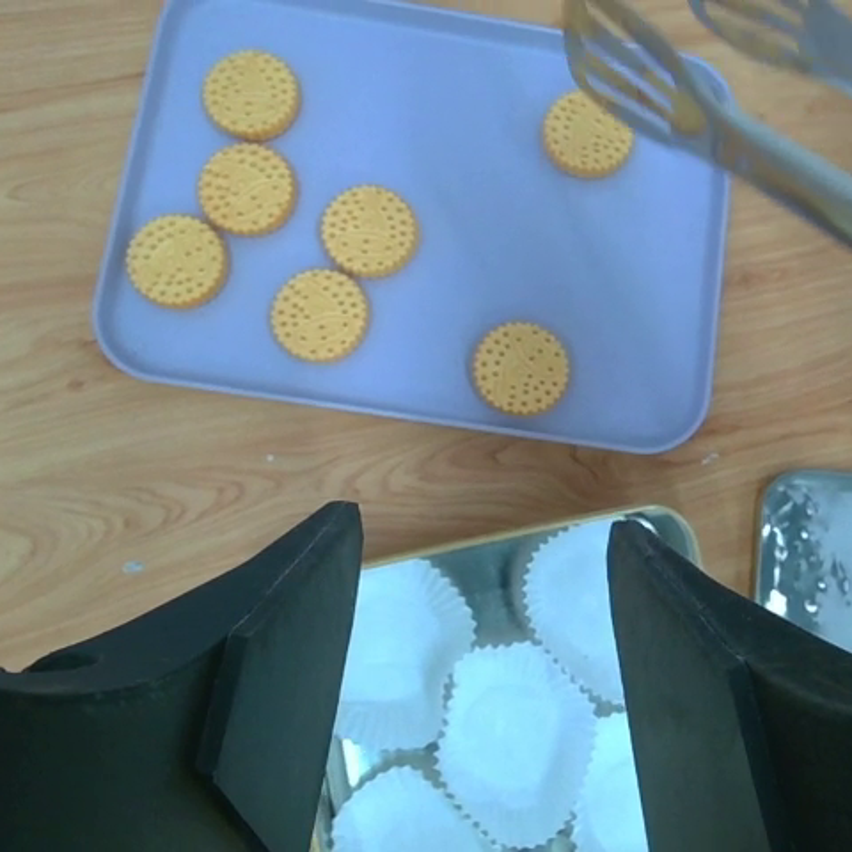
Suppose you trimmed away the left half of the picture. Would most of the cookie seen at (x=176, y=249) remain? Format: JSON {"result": "no"}
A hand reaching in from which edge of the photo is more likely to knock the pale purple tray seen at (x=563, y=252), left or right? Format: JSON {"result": "right"}
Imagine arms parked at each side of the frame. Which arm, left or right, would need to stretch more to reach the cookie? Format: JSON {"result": "right"}
